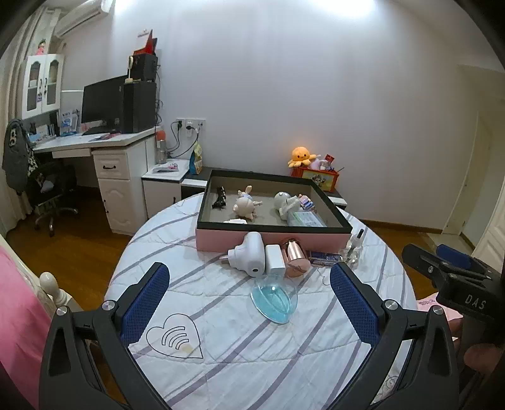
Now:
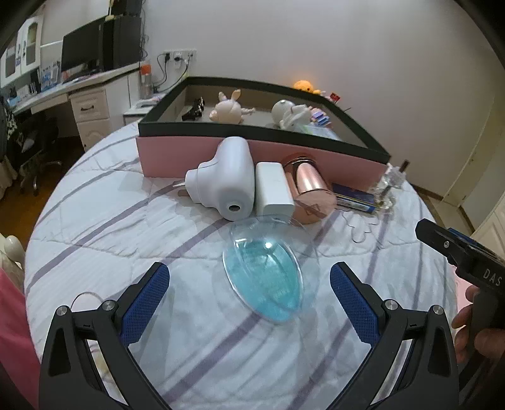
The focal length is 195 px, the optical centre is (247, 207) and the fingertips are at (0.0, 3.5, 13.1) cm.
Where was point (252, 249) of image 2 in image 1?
[265, 290]
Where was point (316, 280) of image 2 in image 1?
[299, 305]
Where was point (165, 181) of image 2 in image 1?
[212, 254]
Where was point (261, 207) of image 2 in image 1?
[269, 269]
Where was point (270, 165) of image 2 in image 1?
[272, 246]
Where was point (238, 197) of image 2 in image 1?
[257, 265]
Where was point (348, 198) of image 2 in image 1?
[322, 259]
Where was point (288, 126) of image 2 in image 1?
[284, 213]
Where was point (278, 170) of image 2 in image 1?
[277, 249]
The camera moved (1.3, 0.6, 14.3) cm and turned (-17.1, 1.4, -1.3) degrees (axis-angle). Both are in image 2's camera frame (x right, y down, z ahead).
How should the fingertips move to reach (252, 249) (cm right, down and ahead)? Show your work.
Match in image 1: (265, 290)
Lens distortion: too large to triangulate
Depth ≈ 14.1 cm
Right of the camera = (x - centre x) · depth / focal length = (252 - 247) · 14.1 / 195 = 0.4 cm
Down from the camera = (y - centre y) · depth / focal length = (249 - 207) · 14.1 / 195 = 3.0 cm
Offset = (right, down, depth) - fingertips = (0.4, 3.0, 14.1) - (0.0, 3.5, 13.1) = (0.4, -0.5, 1.0) cm
Between the fingers? maybe
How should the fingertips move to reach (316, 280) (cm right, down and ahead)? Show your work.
Match in image 1: (299, 305)
Lens distortion: too large to triangulate
Depth ≈ 13.2 cm
Right of the camera ≈ 5.1 cm
Down from the camera ≈ 5.4 cm
Offset = (right, down, depth) - fingertips = (5.1, 5.4, 13.2) - (0.0, 3.5, 13.1) = (5.1, 1.9, 0.1) cm
Between the fingers? no
